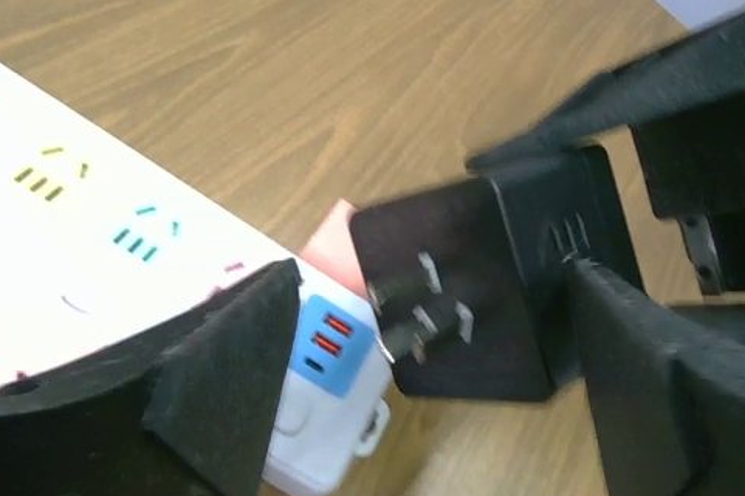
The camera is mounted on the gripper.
Between the claim that the black cube adapter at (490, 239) is further left than the white power strip and the claim that the white power strip is further left than the black cube adapter, which is mistaken, the first claim or the second claim?
A: the second claim B: the first claim
=> B
If the black cube adapter were shoved straight away from the white power strip, which way would it slide in the camera's view, right or left?
A: left B: right
=> B
Were the two exactly the same model, which would appear tinier in this gripper's view, the black cube adapter or the white power strip?
A: the black cube adapter B: the white power strip
=> B
Suppose both were swapped for identical balls at the same spots. Which ball would appear larger, the white power strip or the black cube adapter?
A: the black cube adapter B: the white power strip
=> A
